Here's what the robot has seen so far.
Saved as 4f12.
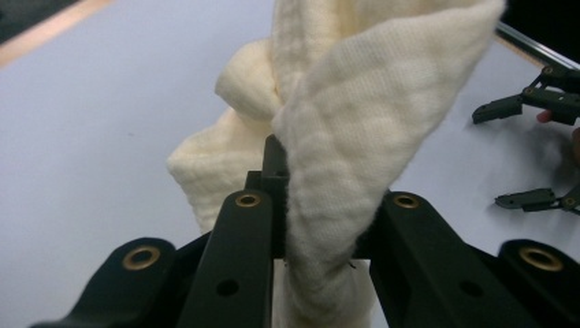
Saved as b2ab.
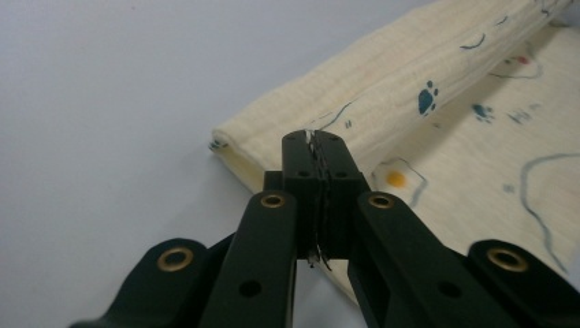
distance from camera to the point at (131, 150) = 0.163 m.
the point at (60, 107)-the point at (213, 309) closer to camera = The point at (213, 309).
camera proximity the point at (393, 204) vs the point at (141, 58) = The point at (393, 204).
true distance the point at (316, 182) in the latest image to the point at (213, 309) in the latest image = 0.044 m.
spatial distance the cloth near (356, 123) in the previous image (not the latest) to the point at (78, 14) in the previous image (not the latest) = 0.350 m.
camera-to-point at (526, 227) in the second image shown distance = 0.141 m.
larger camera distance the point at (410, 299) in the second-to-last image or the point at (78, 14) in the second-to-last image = The point at (78, 14) in the second-to-last image.
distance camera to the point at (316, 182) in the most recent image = 0.083 m.
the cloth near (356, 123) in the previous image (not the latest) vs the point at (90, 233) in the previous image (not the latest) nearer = The cloth near (356, 123) in the previous image (not the latest).
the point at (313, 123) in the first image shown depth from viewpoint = 0.074 m.
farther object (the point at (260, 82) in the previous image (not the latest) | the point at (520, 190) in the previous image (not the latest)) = The point at (520, 190) in the previous image (not the latest).
